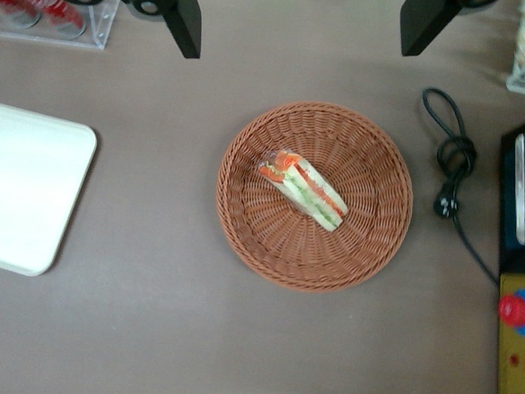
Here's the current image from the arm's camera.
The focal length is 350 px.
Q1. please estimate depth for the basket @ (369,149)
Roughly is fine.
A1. 56 centimeters

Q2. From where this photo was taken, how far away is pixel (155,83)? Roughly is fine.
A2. 62 centimeters

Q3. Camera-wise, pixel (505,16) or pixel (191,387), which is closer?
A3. pixel (191,387)

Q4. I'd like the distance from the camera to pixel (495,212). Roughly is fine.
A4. 57 centimeters

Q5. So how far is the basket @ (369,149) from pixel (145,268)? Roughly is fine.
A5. 41 centimeters

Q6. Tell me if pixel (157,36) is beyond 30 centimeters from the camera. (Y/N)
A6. Y

